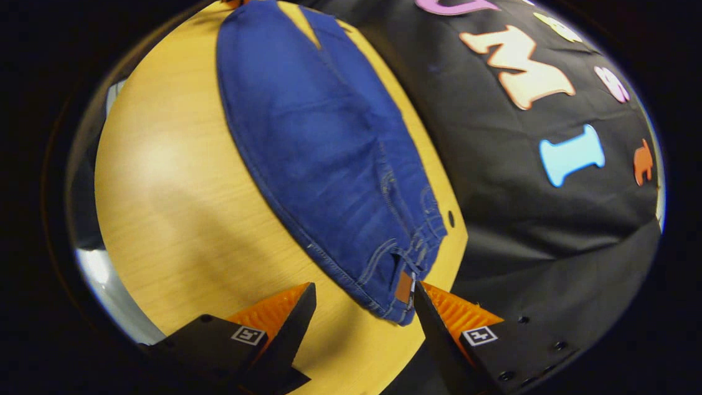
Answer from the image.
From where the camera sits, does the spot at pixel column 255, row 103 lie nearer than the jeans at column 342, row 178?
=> yes
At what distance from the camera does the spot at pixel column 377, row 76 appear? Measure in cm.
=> Around 44 cm.
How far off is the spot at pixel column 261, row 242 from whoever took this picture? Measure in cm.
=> Approximately 15 cm.
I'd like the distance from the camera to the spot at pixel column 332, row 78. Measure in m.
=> I'd estimate 0.29 m.
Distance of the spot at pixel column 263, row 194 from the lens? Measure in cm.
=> Close to 17 cm.
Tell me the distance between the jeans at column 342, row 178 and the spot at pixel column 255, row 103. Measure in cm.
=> The distance is about 15 cm.
